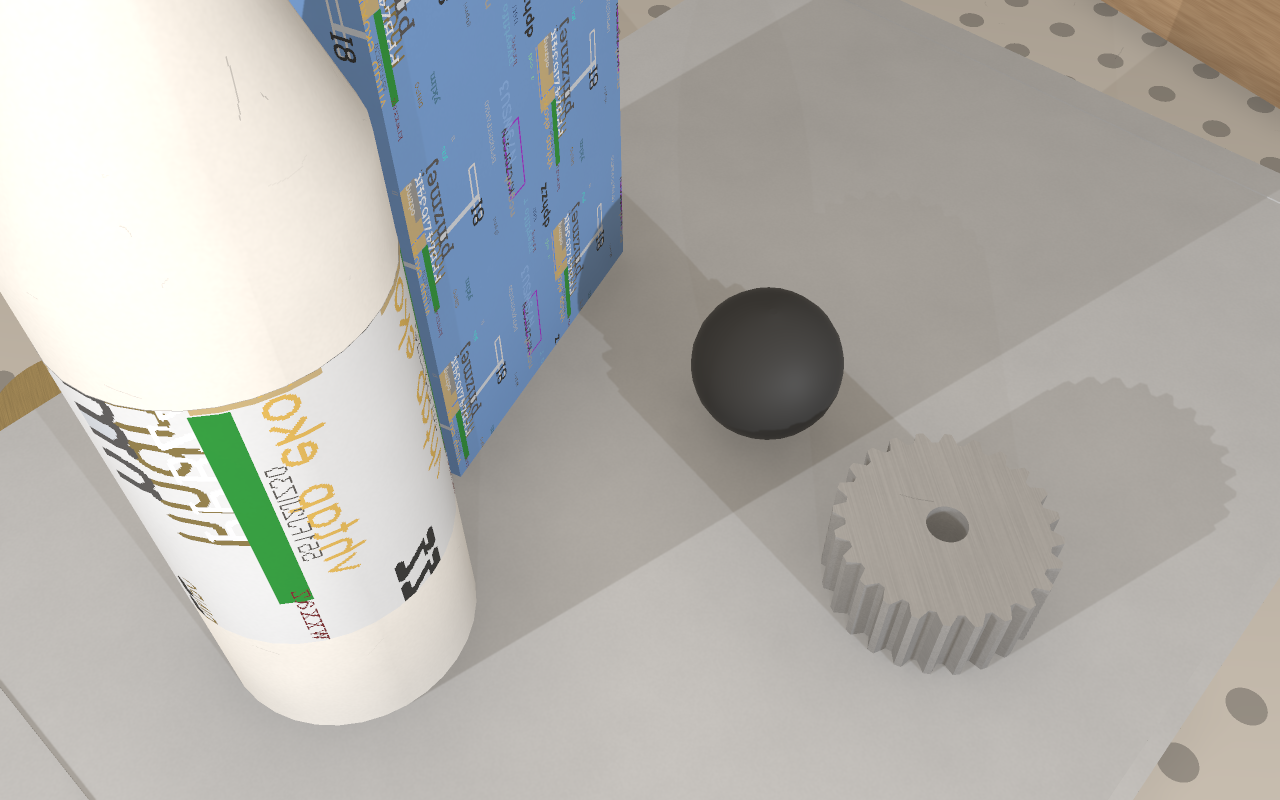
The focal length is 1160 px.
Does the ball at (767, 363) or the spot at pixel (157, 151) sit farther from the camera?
ball at (767, 363)
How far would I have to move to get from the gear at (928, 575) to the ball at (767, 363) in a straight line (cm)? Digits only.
6.4
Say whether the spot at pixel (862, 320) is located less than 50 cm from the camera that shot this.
Yes
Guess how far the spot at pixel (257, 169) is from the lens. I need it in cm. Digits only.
15.4
